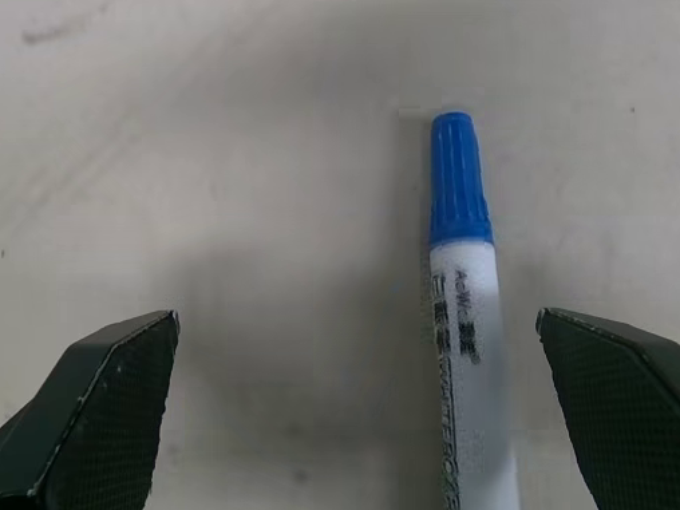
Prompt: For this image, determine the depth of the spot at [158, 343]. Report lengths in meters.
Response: 0.089

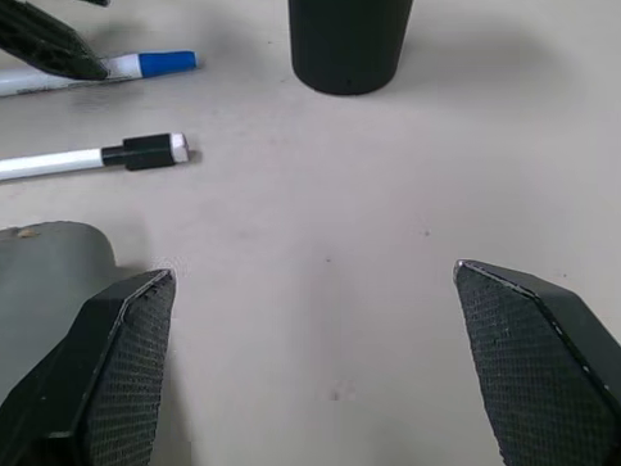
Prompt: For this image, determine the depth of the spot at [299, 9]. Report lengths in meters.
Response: 0.228

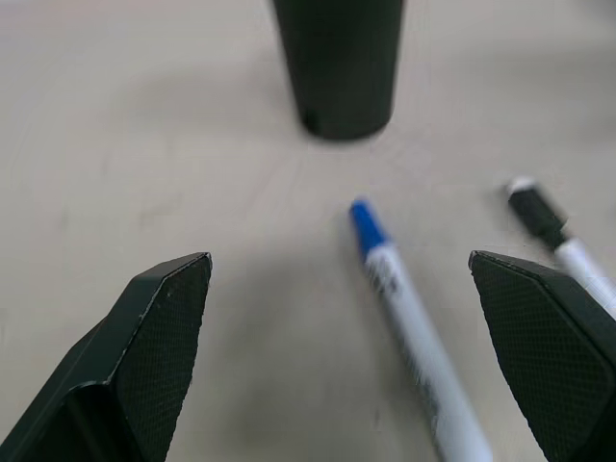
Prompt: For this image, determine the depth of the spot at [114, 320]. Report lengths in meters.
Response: 0.065

